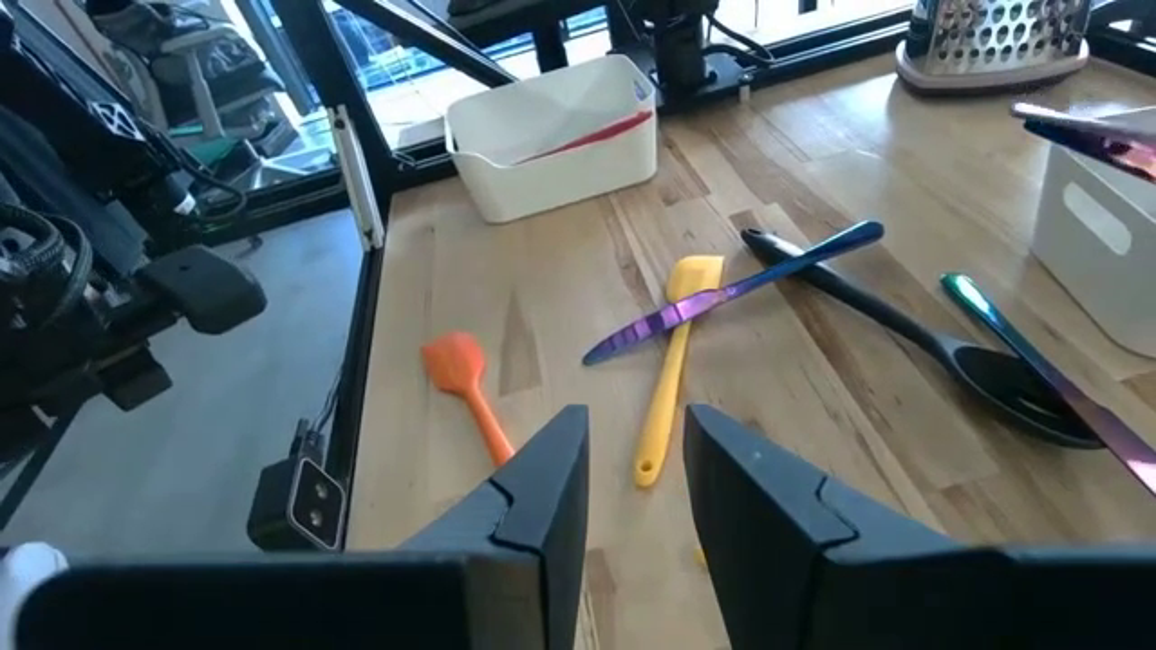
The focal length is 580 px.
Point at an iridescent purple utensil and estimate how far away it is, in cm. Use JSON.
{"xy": [864, 233], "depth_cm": 40.8}
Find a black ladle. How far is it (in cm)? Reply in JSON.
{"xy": [994, 372], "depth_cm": 32.2}
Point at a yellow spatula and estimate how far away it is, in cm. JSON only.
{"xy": [696, 273], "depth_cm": 44.7}
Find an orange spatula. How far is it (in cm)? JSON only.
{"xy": [452, 352], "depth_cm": 43.8}
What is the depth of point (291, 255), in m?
2.31
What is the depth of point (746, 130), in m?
0.60
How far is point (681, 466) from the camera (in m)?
0.34
